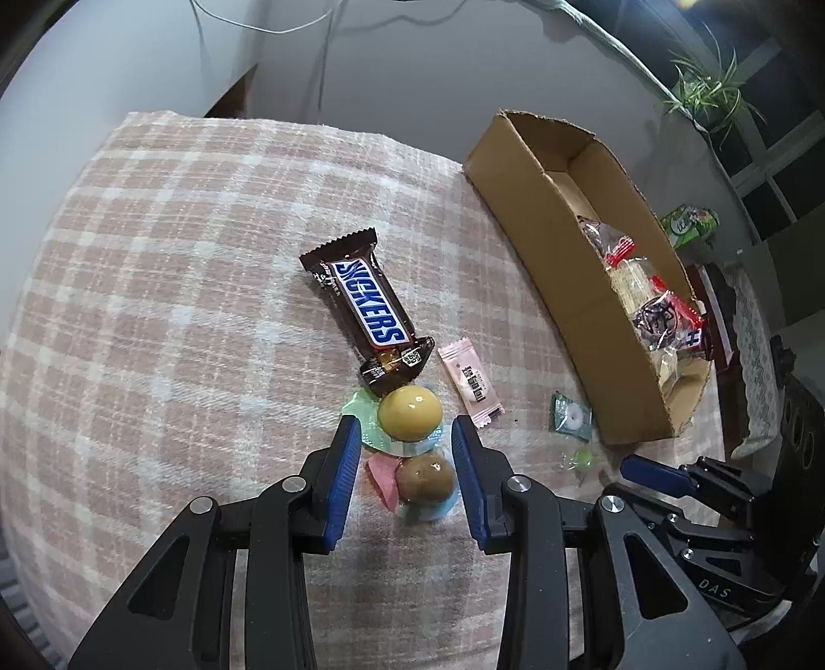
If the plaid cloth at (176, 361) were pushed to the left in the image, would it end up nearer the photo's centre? no
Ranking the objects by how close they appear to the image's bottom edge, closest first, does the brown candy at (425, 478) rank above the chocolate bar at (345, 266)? yes
